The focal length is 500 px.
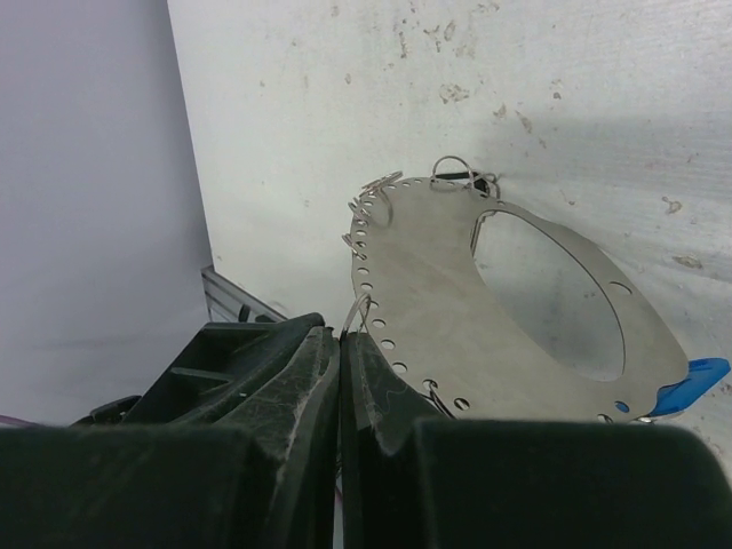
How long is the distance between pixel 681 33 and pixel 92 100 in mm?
630

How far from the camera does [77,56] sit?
580mm

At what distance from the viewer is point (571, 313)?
25.7 centimetres

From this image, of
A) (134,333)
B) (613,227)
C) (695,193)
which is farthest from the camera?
(134,333)

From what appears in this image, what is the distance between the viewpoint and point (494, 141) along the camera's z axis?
266mm

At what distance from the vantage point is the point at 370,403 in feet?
0.280

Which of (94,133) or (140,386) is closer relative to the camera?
(94,133)

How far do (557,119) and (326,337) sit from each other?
171 millimetres

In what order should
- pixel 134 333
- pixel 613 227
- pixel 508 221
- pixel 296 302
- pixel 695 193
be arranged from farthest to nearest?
pixel 134 333 → pixel 296 302 → pixel 508 221 → pixel 613 227 → pixel 695 193

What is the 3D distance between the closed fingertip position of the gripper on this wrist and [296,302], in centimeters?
37.3

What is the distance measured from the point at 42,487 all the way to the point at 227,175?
582 mm

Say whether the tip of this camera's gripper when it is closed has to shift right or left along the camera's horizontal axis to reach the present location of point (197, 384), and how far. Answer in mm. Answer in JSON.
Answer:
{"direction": "left", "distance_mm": 61}

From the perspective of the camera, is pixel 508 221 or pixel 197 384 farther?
pixel 508 221

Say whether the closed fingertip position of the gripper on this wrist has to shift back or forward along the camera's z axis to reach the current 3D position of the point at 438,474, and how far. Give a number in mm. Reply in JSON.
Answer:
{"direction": "back", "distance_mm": 116}

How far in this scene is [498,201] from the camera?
0.270 m

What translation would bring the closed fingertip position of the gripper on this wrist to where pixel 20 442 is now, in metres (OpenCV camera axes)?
(-0.016, -0.007, -0.117)

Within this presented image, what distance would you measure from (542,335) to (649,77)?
0.136 meters

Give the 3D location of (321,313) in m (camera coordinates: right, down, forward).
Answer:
(-0.043, 0.038, 0.478)

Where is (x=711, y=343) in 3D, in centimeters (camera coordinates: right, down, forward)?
(14.2, 2.8, 20.7)

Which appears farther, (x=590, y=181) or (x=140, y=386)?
(x=140, y=386)

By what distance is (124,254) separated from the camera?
2.198 ft

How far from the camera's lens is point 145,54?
623 millimetres

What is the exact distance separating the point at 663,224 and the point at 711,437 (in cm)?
9.5

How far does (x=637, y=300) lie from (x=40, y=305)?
2.214 feet

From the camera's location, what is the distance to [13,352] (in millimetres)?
618

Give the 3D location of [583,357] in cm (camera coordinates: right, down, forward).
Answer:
(11.2, 4.3, 25.7)

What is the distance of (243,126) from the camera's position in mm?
510
